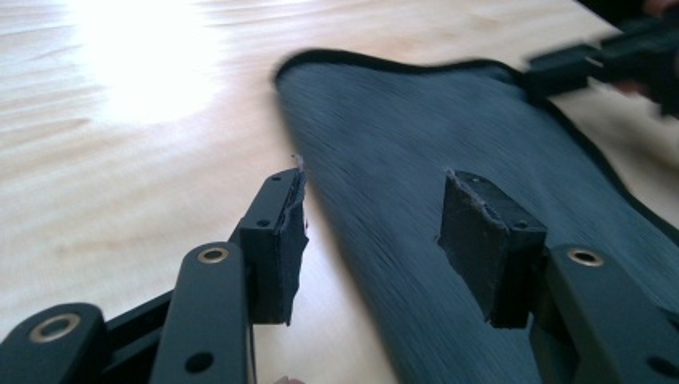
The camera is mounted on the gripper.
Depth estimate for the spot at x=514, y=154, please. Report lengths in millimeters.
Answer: About 212 mm from the camera.
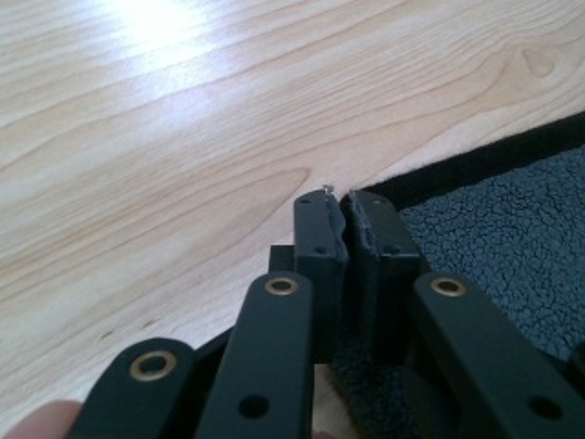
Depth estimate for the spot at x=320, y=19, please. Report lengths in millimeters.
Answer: About 166 mm from the camera.
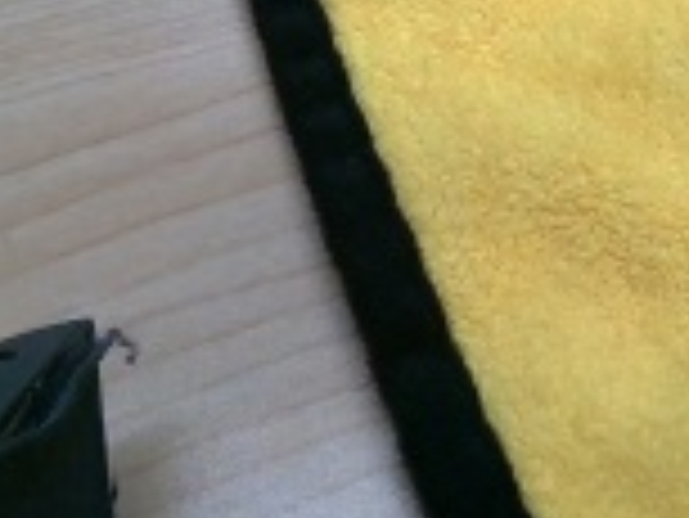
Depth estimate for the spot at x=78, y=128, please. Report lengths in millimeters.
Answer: About 132 mm from the camera.
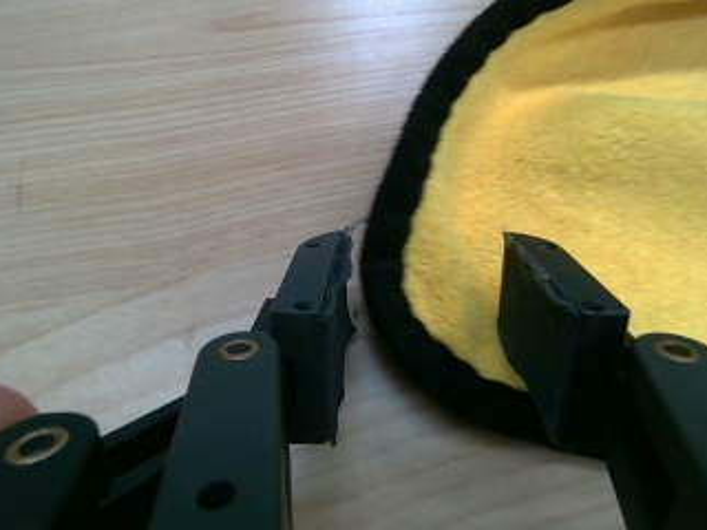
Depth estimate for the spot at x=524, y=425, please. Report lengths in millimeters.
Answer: About 98 mm from the camera.
